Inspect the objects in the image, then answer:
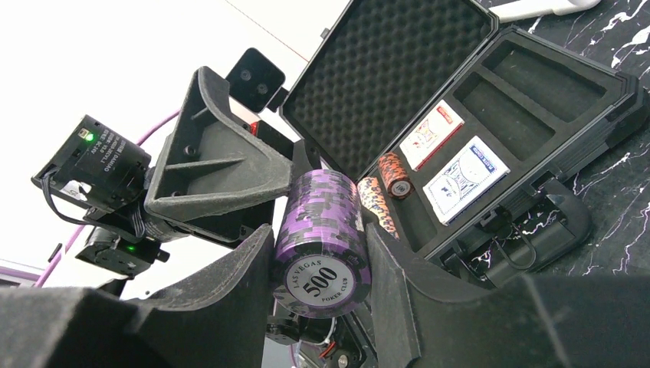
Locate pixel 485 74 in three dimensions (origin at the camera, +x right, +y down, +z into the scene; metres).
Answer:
(0.206, -0.145, 0.425)

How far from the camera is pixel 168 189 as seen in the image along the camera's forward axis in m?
0.175

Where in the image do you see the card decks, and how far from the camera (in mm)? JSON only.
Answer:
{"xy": [465, 179], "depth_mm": 374}

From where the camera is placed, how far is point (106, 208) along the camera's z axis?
0.801ft

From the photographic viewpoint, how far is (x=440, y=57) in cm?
49.8

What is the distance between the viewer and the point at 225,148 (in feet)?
0.595

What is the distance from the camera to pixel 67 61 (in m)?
0.560

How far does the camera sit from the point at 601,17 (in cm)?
38.4

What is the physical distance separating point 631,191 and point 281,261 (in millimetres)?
334

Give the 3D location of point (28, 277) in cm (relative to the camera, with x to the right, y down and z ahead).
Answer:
(-60.7, 18.4, 67.3)

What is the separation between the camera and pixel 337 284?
0.127 metres

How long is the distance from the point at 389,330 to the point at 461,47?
490 mm

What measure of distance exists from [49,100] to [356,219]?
2.217ft

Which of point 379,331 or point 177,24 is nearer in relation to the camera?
point 379,331

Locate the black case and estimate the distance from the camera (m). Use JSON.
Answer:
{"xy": [614, 85], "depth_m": 0.290}

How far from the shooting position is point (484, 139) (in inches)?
15.02

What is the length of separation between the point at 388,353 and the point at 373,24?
1.754 ft

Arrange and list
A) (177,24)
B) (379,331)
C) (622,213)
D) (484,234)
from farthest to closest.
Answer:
1. (177,24)
2. (484,234)
3. (622,213)
4. (379,331)

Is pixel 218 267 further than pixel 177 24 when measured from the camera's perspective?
No
